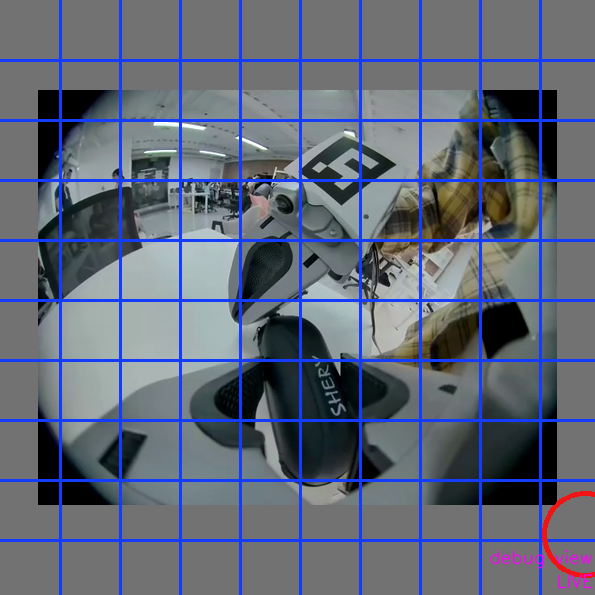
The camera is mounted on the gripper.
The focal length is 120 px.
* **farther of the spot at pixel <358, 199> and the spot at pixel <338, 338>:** the spot at pixel <338, 338>
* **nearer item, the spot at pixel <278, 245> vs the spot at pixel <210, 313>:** the spot at pixel <278, 245>
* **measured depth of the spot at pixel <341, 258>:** 9.0 cm
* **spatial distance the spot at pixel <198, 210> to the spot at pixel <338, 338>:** 541.1 cm
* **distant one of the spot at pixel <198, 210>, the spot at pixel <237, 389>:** the spot at pixel <198, 210>
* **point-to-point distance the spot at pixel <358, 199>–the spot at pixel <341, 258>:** 4.3 cm
